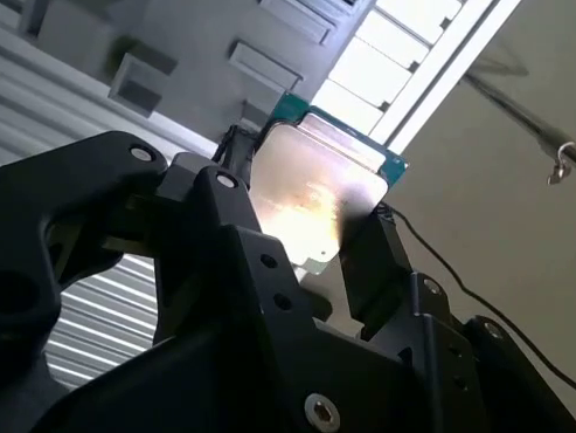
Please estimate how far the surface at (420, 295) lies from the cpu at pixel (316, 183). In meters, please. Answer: ~0.047 meters
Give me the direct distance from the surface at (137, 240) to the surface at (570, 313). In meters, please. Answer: ~1.955 meters
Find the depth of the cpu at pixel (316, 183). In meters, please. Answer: ~0.140 meters
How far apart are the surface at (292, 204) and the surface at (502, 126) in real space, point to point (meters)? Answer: ~1.307 meters
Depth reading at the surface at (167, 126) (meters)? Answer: ~0.395 meters
